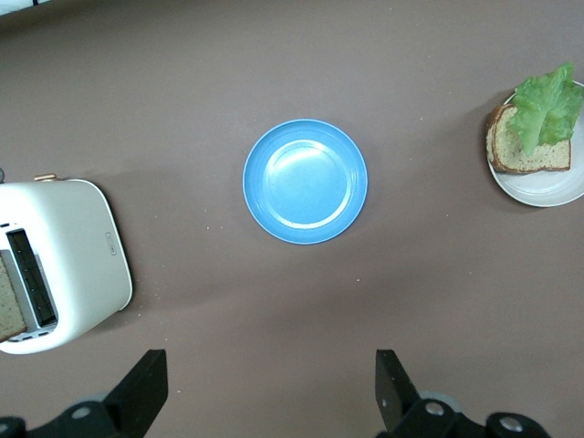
For a two-finger grasp, how wide is the blue plate (centimetres)?
19.9 cm.
Measure the toaster @ (61, 251) to the blue plate @ (305, 171), straight line. Measure in centimetres.
36.3 cm.
Which one's nearer, the toaster or the blue plate?
The toaster.
